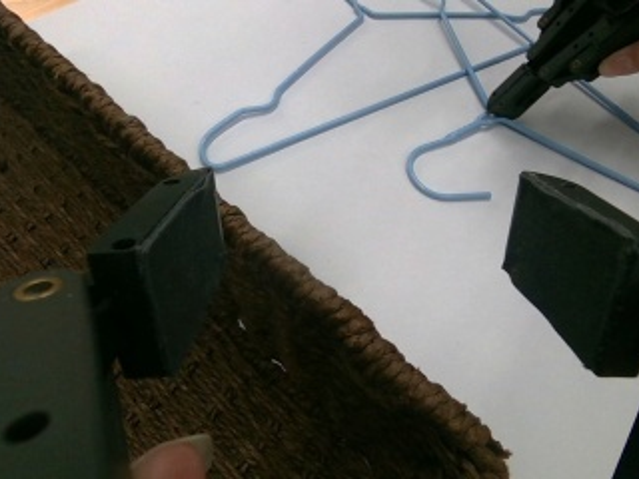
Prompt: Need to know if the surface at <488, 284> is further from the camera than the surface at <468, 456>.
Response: yes

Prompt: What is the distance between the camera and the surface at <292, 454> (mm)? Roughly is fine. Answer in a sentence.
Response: Looking through the camera, the surface at <292, 454> is about 199 mm away.

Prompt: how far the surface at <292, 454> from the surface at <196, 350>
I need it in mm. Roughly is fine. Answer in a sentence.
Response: The distance separating the surface at <292, 454> and the surface at <196, 350> is roughly 69 mm.

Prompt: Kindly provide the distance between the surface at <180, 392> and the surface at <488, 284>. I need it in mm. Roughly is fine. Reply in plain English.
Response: Straight-line distance, the surface at <180, 392> to the surface at <488, 284>: 181 mm.

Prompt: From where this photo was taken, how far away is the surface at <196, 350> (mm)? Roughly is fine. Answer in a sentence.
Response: The camera sees the surface at <196, 350> at a depth of 221 mm.

